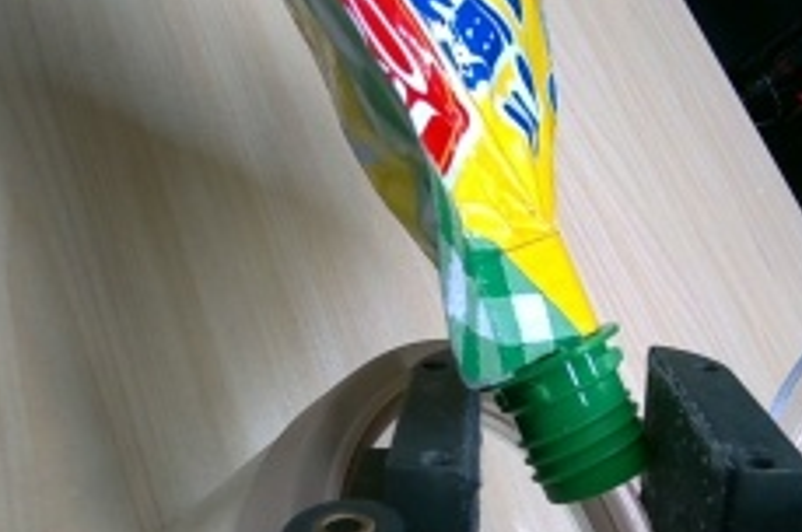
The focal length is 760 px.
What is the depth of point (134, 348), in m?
0.20
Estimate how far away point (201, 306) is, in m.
0.21
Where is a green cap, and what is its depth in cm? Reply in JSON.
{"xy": [565, 404], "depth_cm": 9.0}
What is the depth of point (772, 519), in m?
0.07
